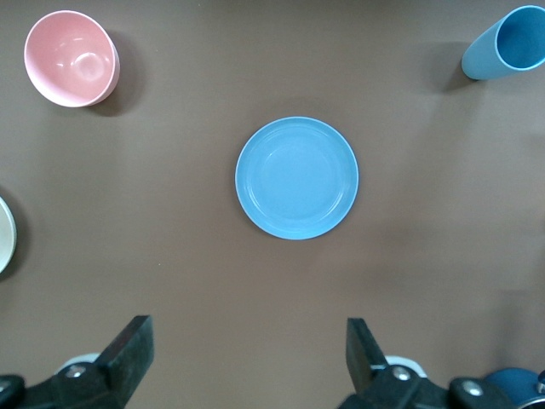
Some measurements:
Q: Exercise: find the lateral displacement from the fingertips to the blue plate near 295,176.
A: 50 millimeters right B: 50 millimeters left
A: A
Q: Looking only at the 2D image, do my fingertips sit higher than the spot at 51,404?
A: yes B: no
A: A
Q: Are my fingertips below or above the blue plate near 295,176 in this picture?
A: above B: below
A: B
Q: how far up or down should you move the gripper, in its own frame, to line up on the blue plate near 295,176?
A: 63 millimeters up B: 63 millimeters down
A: A
